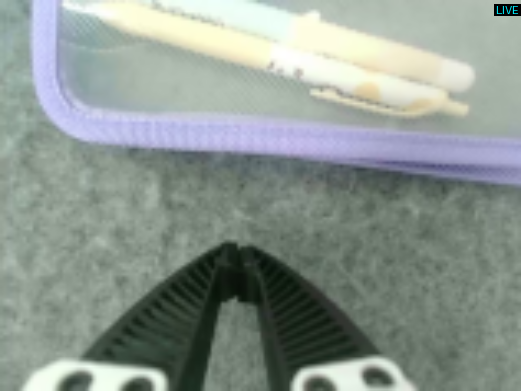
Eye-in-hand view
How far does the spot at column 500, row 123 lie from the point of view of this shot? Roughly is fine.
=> Roughly 0.14 m.
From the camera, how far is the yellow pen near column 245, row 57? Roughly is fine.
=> Around 0.14 m.
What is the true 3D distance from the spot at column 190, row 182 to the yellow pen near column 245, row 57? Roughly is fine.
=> Just about 0.05 m.
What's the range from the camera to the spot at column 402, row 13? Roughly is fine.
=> Looks like 0.14 m.
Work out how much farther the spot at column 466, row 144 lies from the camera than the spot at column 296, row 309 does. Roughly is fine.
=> About 0.04 m.
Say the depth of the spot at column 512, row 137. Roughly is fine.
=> It's roughly 0.14 m from the lens.
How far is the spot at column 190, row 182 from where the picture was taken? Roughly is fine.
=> 0.14 m.
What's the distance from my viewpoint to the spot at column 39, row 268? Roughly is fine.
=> Somewhere near 0.14 m.
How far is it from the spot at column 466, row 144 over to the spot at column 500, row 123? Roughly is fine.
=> approx 0.02 m
